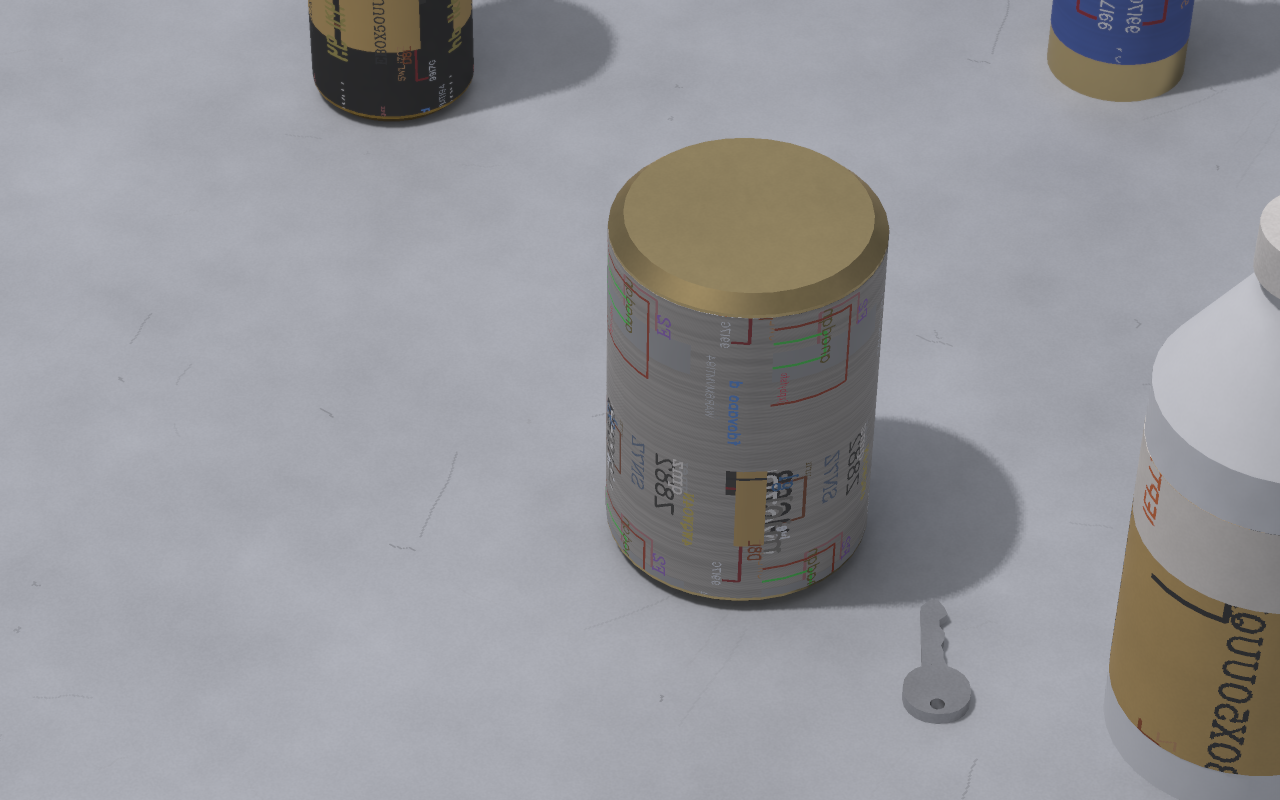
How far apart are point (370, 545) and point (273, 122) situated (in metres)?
0.20

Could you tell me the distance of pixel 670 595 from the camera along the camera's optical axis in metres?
0.93

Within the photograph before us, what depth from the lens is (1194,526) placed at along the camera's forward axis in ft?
2.68

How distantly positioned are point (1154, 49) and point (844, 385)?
0.860 feet

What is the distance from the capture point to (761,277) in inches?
33.84

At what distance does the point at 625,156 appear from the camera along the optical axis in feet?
3.54

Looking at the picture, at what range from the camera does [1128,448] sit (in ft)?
3.20

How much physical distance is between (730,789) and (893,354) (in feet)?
0.60

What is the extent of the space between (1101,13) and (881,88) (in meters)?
0.08

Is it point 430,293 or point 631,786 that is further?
point 430,293

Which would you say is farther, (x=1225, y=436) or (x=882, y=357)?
(x=882, y=357)

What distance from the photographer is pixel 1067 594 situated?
0.93m

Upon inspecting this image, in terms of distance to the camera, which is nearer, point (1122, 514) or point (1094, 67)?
point (1122, 514)

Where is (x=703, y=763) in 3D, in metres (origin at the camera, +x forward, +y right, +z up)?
(0.882, 0.017, -0.096)

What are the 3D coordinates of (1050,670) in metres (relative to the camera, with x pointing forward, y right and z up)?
(0.909, 0.111, -0.073)

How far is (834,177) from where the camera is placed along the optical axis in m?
0.89

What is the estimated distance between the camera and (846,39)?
113.0 cm
